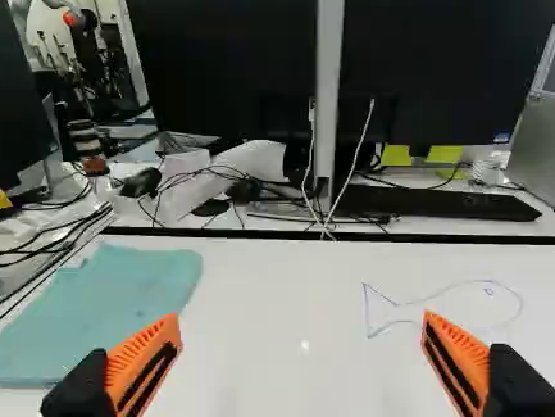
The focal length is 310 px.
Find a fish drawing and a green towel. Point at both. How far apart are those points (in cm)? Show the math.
Fish drawing: at (481, 306), depth ≈ 45.1 cm
Green towel: at (92, 306), depth ≈ 42.1 cm
Offset across the image ≈ 55.5 cm
Depth offset = 45.1 - 42.1 = 3.0 cm
Distance = √(offset across the image² + depth offset²) = √(55.5² + 3.0²) = 55.6 cm
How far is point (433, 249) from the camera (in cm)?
57.5
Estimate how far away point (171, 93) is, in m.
0.65
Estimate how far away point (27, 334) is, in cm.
38.0
